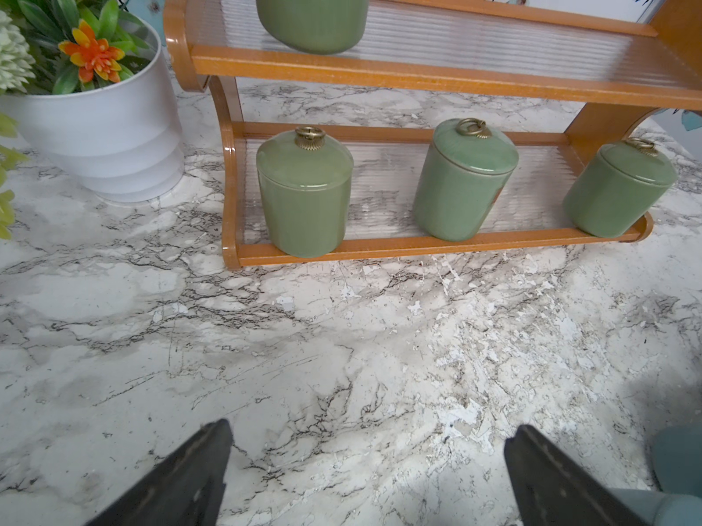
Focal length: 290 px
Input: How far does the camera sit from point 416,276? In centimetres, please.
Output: about 30.9 centimeters
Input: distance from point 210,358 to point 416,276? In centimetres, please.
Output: about 20.3 centimeters
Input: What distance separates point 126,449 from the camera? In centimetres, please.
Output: about 21.1 centimeters
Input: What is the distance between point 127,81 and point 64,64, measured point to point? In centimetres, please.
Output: about 4.1 centimeters
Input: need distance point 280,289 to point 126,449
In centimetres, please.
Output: about 15.1 centimeters
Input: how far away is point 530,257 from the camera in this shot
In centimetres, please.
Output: about 34.0 centimeters
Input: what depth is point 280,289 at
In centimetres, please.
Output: about 28.5 centimeters
